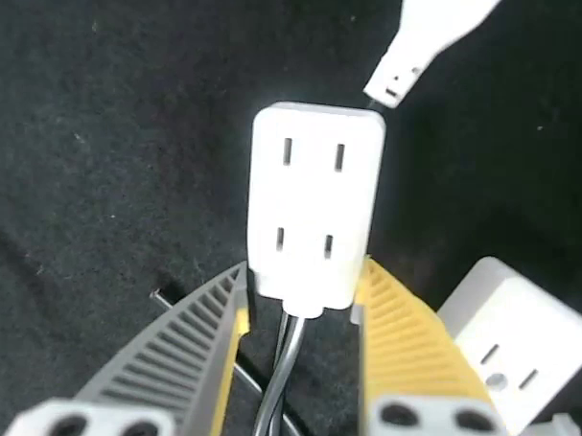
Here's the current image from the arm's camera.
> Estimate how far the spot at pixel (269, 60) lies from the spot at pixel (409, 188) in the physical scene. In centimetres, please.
They're about 5.2 cm apart.
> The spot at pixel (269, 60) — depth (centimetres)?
About 11.6 cm from the camera.
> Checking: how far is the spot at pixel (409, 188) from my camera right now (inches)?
That's 4.8 in.
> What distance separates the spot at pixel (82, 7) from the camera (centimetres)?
11.8 cm.
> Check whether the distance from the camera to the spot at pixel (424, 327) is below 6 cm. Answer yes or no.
no
